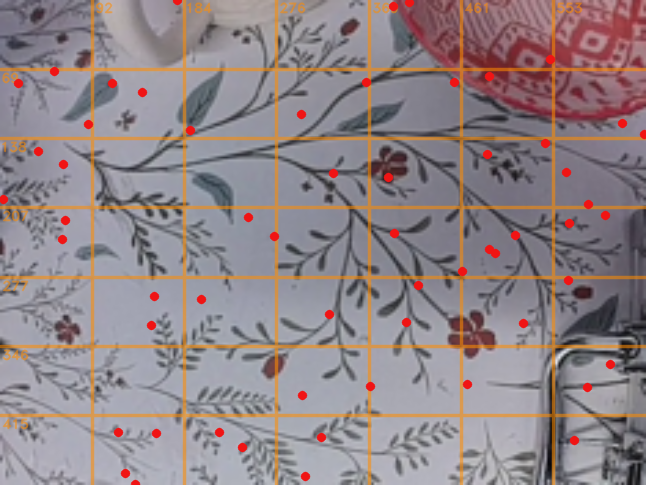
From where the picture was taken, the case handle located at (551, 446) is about eighteen centimetres away.
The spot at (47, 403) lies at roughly twenty-three centimetres from the camera.
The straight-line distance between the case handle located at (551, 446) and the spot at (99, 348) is twenty centimetres.
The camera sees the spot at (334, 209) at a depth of twenty-two centimetres.
